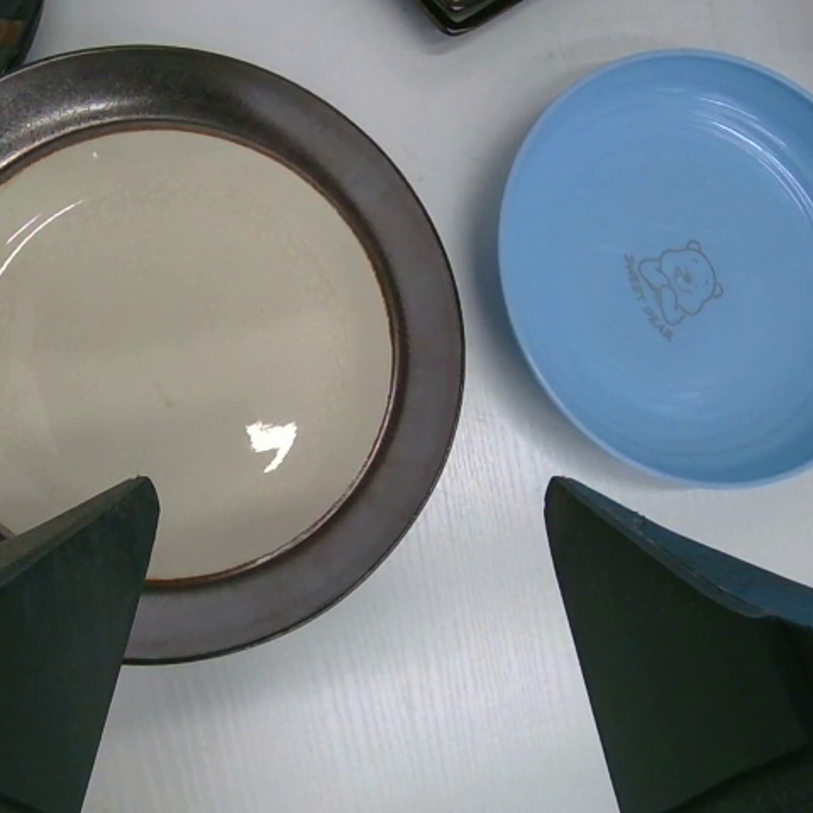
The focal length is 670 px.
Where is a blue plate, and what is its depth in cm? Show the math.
Pixel: (696, 229)
Endpoints: (696, 53), (696, 481)
Span in the image = 481 - 53 = 428 px
True span ≈ 19.6 cm
Depth = focal length × true span / span in the image = 670 × 19.6 / 428 = 30.7 cm
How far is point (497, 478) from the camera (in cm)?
29.4
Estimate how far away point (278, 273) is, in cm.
26.5
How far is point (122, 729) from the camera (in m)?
0.262
